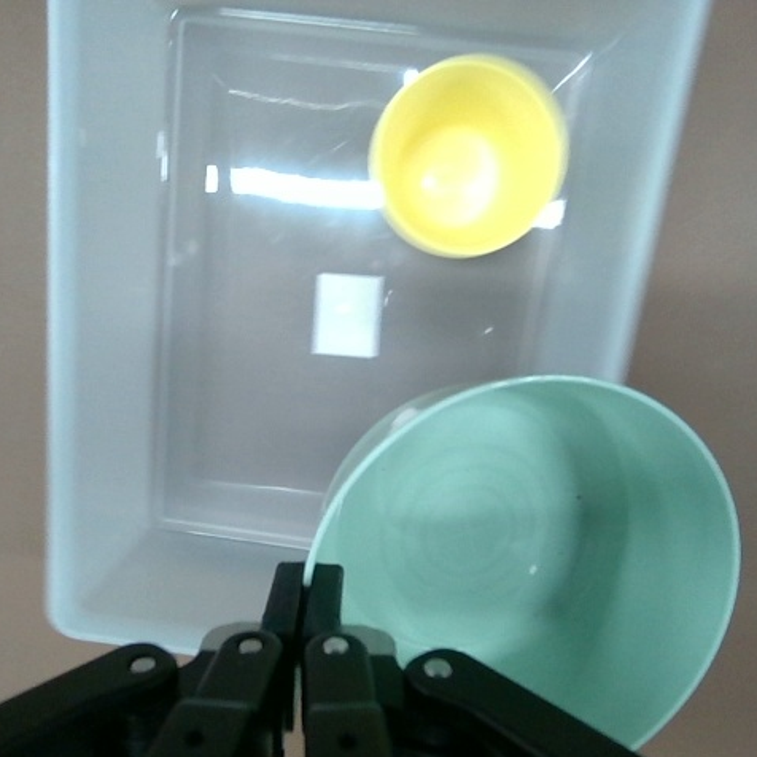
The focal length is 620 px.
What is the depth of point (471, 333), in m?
0.350
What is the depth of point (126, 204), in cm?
31.3
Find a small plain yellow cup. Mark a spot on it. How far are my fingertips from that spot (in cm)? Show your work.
Where the fingertips would meet: at (308, 621), depth ~ 16.4 cm
Small plain yellow cup: at (465, 155), depth ~ 32.3 cm
Ahead = object depth - fingertip depth = 32.3 - 16.4 = 15.9 cm
Right of the fingertips ~ 7.2 cm
Down from the fingertips ~ -18.5 cm
Straight-line distance = sqrt(ahead**2 + right**2 + down**2) = sqrt(15.9**2 + 7.2**2 + (-18.5)**2) = 25.4 cm
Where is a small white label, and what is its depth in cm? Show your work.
Pixel: (347, 314)
Opposite edges: (344, 357), (350, 276)
Apparent span = sqrt((350 - 344)**2 + (357 - 276)**2) = 81 px
Real span ~ 4.6 cm
Depth = focal length * real span / apparent span = 620 * 4.6 / 81 = 35.2 cm
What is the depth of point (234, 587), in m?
0.342
